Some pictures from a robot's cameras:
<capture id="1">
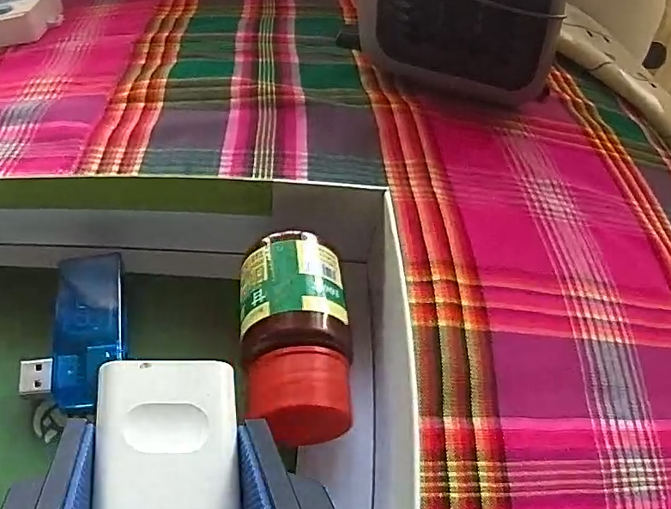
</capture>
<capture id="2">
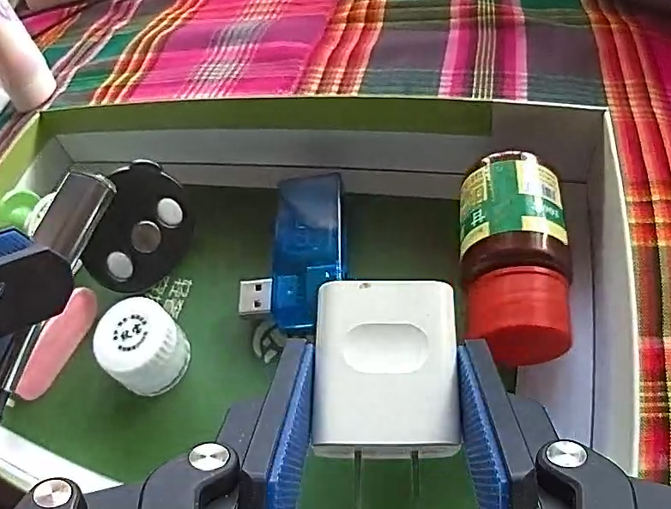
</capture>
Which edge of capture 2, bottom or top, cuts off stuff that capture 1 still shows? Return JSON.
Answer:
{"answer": "top"}
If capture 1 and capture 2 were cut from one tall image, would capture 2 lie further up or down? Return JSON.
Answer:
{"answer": "down"}
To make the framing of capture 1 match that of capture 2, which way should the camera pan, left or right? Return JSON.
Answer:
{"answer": "left"}
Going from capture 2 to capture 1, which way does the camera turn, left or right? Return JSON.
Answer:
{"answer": "right"}
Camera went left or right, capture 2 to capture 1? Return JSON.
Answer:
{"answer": "right"}
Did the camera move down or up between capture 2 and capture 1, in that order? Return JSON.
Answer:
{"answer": "up"}
